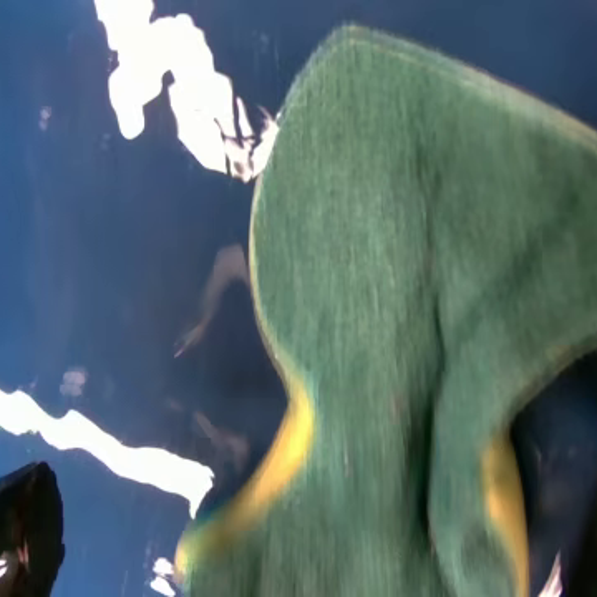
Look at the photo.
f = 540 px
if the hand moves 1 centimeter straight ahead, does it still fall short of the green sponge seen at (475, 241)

yes

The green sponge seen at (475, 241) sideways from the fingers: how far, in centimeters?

right 2.7 centimeters

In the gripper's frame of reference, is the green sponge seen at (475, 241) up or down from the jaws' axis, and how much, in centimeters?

up 3.9 centimeters

